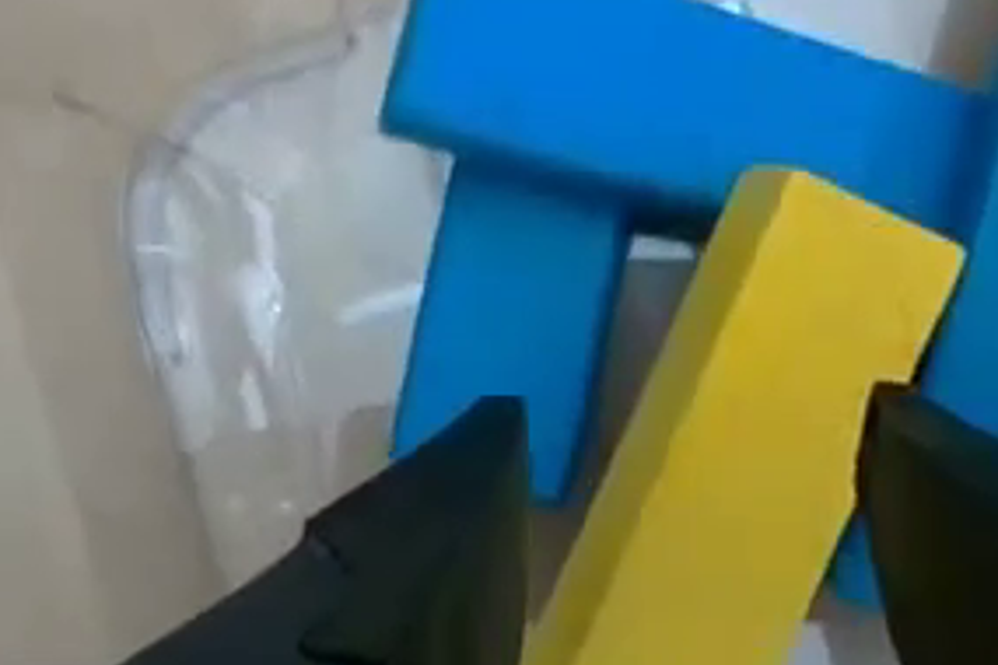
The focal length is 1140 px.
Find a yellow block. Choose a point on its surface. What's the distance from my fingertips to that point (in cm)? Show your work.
Where the fingertips would meet: at (698, 441), depth ≈ 10.9 cm
Yellow block: at (730, 484), depth ≈ 13.1 cm
Forward = object depth - fingertip depth = 13.1 - 10.9 = 2.2 cm
Right of the fingertips ≈ 0.6 cm
Down from the fingertips ≈ 0.9 cm
Straight-line distance = √(forward² + right² + down²) = √(2.2² + 0.6² + 0.9²) = 2.5 cm
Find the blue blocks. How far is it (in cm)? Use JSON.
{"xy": [656, 103], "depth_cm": 13.8}
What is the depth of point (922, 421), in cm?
10.0
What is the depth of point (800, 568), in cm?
13.3
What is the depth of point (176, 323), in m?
0.173
